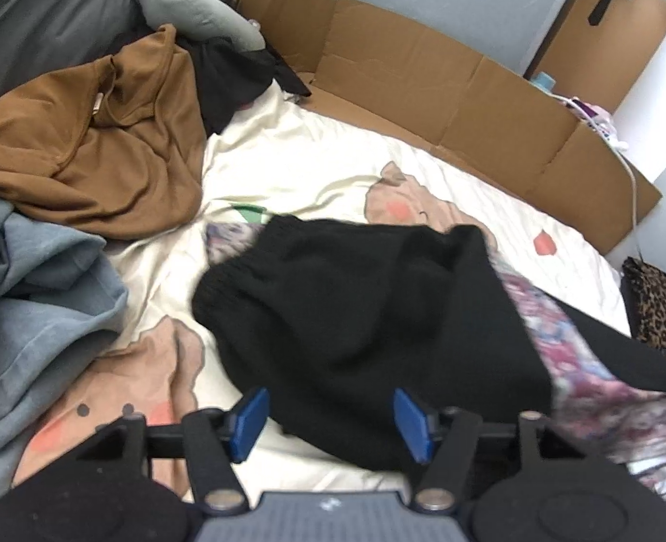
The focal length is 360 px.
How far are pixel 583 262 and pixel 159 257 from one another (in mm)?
613

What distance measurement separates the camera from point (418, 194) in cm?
45.6

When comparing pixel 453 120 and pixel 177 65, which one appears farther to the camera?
pixel 453 120

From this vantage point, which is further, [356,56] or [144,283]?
[356,56]

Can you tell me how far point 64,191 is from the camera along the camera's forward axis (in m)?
0.248

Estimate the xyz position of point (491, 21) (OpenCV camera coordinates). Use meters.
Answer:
(0.280, -0.451, 0.480)

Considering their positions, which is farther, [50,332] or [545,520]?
[50,332]

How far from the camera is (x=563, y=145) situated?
54.5 cm

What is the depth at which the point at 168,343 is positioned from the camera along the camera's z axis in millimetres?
265

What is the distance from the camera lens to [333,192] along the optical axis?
44.0 centimetres

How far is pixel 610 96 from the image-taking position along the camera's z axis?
0.594m

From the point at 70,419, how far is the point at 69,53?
0.434 metres

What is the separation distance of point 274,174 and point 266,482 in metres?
0.341

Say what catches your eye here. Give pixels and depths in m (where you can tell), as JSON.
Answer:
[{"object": "bear-patterned woven panel", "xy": [406, 197], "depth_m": 0.442}, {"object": "cream bedsheet", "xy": [295, 152], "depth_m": 0.470}, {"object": "black knit garment", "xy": [358, 317]}]

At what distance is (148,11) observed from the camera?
0.354 metres

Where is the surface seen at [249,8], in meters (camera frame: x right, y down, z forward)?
(-0.156, -0.501, 0.537)

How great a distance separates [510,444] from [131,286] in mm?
302

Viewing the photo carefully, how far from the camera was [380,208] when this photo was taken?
42.3cm
